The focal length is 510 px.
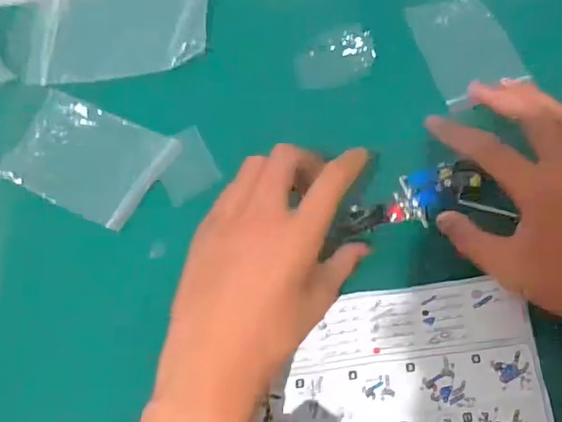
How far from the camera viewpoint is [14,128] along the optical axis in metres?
0.510

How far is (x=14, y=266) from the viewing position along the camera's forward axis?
45.2 centimetres

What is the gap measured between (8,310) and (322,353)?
9.62 inches

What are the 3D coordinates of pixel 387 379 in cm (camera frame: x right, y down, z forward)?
(7.3, 11.4, 33.1)

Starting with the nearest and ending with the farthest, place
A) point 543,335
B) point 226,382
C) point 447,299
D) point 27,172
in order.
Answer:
point 226,382 → point 543,335 → point 447,299 → point 27,172

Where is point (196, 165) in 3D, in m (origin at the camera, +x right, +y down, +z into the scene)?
(-0.064, -0.037, 0.450)

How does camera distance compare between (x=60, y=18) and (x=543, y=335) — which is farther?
(x=60, y=18)

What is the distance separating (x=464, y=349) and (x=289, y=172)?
16.9cm

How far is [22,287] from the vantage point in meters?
0.444

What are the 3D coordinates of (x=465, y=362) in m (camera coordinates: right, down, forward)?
(0.127, 0.105, 0.326)

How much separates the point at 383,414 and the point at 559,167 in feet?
0.655

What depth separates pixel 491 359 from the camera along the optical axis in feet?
1.059

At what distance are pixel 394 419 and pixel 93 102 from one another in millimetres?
377

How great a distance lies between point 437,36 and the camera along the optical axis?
0.457m

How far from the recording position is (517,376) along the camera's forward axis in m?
0.314

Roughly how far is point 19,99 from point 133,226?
177 millimetres

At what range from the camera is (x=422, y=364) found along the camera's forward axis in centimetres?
33.1

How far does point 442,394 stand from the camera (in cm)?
32.1

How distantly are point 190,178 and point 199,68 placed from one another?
0.116m

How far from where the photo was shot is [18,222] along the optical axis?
18.45 inches

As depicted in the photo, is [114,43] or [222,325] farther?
[114,43]

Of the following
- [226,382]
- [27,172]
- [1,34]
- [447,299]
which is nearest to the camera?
[226,382]
